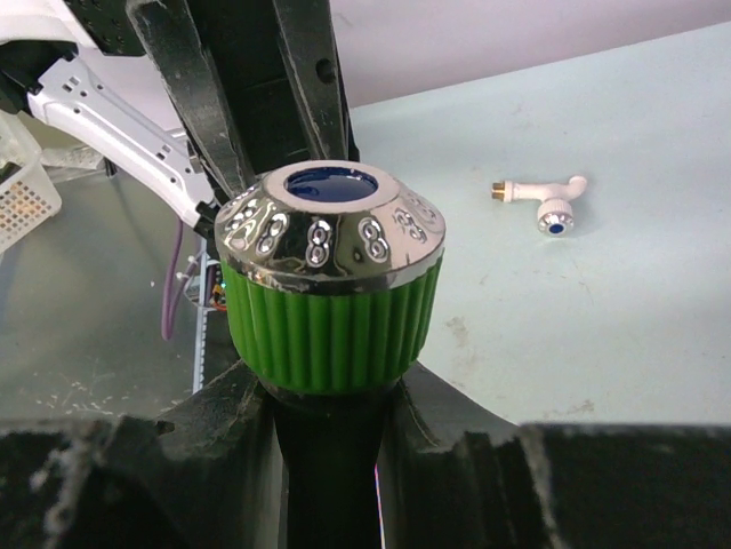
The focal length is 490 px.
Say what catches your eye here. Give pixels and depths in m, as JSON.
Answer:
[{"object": "white faucet", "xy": [546, 197], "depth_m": 0.599}]

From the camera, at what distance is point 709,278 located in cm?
54.0

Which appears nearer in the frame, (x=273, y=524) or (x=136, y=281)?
(x=273, y=524)

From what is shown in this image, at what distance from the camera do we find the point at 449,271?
0.59m

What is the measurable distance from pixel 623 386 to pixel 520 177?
0.28m

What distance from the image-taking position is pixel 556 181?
63.4 centimetres

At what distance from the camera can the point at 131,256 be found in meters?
0.68

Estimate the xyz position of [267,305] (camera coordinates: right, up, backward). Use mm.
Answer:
(-15, -5, -76)

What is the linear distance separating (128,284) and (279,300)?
661 millimetres

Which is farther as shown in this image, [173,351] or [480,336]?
[173,351]

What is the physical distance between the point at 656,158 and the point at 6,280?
913 millimetres

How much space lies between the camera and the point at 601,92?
2.294 ft

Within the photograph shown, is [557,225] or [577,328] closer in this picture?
[577,328]

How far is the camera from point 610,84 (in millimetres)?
705

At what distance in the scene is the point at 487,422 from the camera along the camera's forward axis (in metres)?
0.08

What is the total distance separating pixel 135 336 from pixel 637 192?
64.5 centimetres

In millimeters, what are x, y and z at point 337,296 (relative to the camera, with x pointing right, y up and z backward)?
(-4, -3, -72)

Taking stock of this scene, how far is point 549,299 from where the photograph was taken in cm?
55.5
